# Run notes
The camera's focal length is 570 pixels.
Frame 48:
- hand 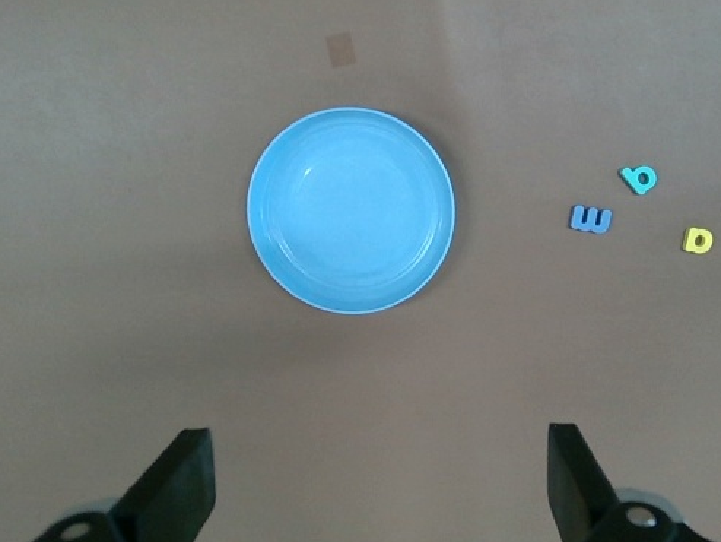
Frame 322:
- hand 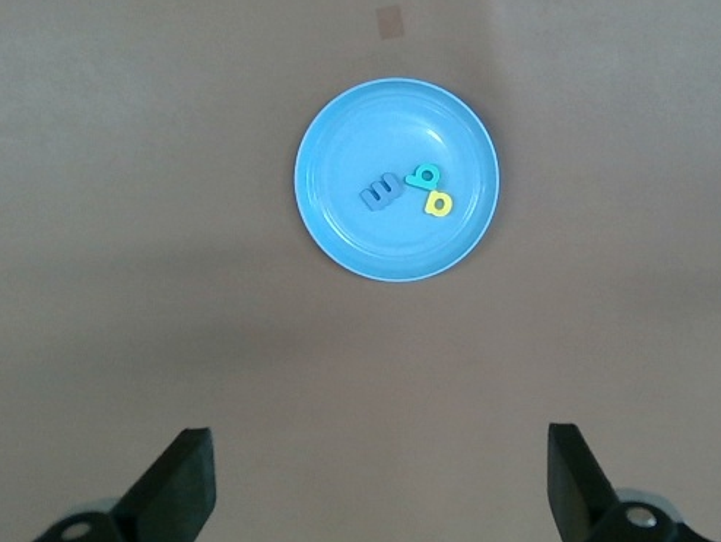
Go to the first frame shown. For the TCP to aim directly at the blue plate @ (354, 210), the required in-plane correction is 2 in to the left and 2 in up.
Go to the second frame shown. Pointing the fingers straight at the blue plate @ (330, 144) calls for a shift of 3 in to the left and 4 in up.
